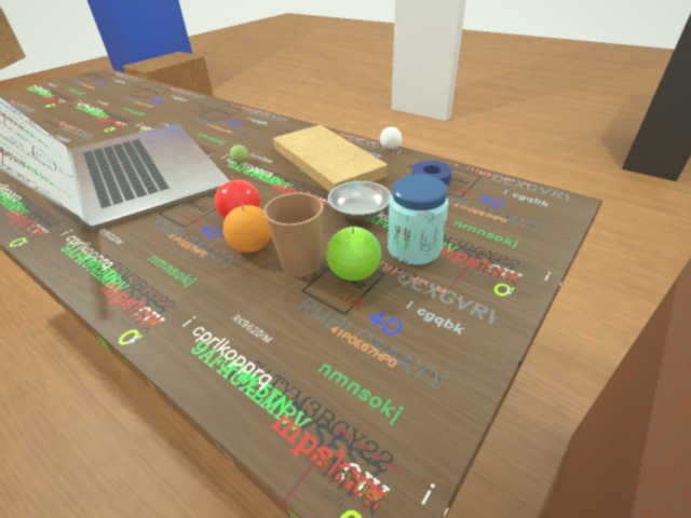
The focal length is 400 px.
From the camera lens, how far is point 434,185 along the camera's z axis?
50.1 centimetres

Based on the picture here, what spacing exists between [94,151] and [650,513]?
1025 mm

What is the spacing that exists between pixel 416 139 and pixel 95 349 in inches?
74.39

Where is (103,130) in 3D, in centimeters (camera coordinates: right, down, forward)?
(-57.8, -30.8, 95.9)

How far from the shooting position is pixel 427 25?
229.4cm

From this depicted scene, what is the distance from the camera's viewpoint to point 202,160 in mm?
785

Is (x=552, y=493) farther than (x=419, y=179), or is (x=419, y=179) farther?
(x=552, y=493)

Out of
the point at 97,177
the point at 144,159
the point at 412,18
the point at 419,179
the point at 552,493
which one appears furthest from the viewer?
the point at 412,18

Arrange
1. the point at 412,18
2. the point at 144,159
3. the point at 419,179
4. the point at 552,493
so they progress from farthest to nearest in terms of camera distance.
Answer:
1. the point at 412,18
2. the point at 552,493
3. the point at 144,159
4. the point at 419,179

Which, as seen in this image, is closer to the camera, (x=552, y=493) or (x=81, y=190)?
(x=81, y=190)

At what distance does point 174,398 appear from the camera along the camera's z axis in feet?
1.312

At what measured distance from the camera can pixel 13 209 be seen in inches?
27.21

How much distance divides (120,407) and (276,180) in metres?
0.814

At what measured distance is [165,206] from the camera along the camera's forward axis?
2.211 feet

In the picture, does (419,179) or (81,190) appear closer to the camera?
(419,179)

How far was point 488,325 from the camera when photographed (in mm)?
457

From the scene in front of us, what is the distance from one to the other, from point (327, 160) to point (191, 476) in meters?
0.796

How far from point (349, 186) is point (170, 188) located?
12.43 inches

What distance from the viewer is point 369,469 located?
34.1 cm

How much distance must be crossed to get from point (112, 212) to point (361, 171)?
1.359ft

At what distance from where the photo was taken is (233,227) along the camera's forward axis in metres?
0.536

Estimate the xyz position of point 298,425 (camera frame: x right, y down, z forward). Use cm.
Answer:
(-4.4, 15.5, 37.4)

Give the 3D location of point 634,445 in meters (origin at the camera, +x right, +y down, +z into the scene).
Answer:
(0.345, 0.222, 0.479)
